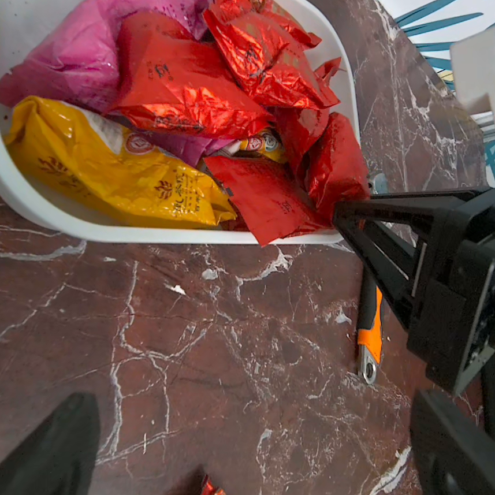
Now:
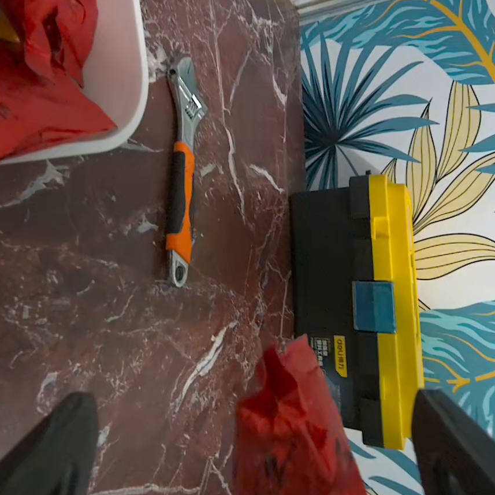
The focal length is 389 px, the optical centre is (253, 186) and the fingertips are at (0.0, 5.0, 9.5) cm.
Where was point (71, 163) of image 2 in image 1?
[294, 253]
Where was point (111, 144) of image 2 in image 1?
[333, 239]
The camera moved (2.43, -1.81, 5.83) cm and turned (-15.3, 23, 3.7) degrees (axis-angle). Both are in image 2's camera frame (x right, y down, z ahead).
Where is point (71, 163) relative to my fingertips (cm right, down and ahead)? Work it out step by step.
In image 1: (294, 253)
Lens distortion: small
With the camera's turn undone = (294, 253) rotated by (15.3, -23, -3.7) degrees = (135, 150)
Shift in x = 135 - 71 = 64 px
Pixels from centre = 135 - 253 = -118 px
Depth = (focal length · move right - pixels from centre · move ahead) / shift = (389 · 2.43 - (-118) · 5.83) / 64 = (945.27 - (-687.94)) / 64 = 1633.21 / 64 = 25.5 cm
Right of the camera = (x - centre x) · depth / focal length = (71 - 253) · 25.5 / 389 = -11.9 cm
Down from the camera = (y - centre y) · depth / focal length = (163 - 186) · 25.5 / 389 = -1.5 cm
Offset = (right, down, depth) - fingertips = (-11.9, -1.5, 25.5) - (0.0, 5.0, 9.5) = (-11.9, -6.5, 16.0) cm
Between the fingers? no
